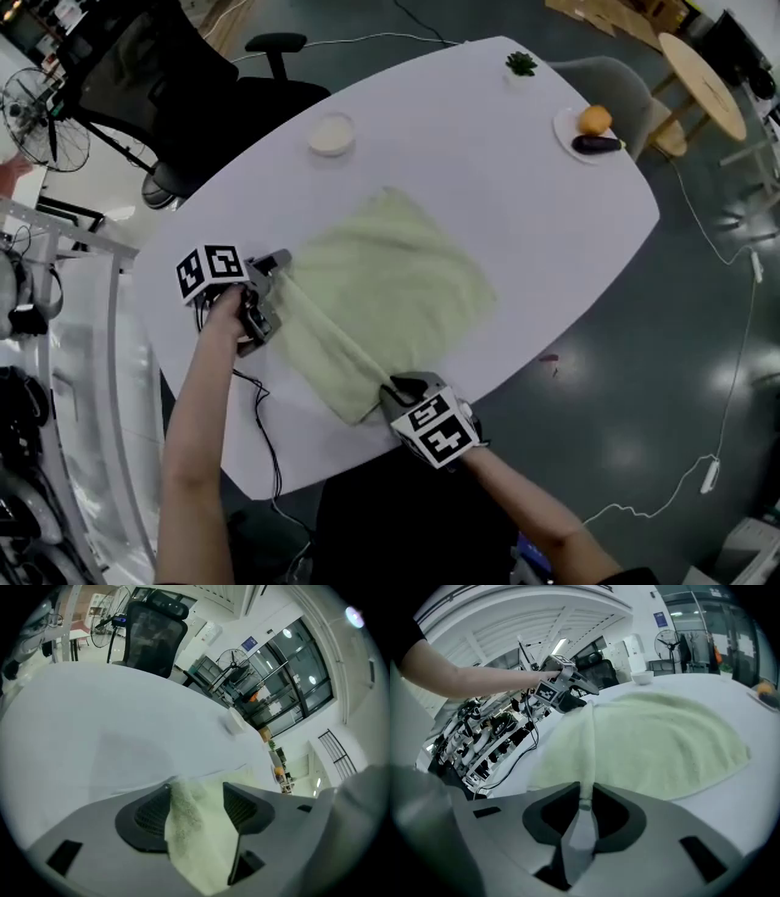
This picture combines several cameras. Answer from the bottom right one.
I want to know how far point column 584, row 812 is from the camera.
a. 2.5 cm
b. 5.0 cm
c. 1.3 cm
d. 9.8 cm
d.
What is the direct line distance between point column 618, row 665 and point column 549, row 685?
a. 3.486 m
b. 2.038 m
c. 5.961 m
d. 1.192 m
a.
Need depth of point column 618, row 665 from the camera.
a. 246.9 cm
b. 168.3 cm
a.
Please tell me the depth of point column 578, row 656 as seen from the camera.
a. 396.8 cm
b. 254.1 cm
a.
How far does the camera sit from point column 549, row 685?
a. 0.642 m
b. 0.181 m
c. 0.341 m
b.
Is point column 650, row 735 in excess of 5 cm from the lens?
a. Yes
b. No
a.
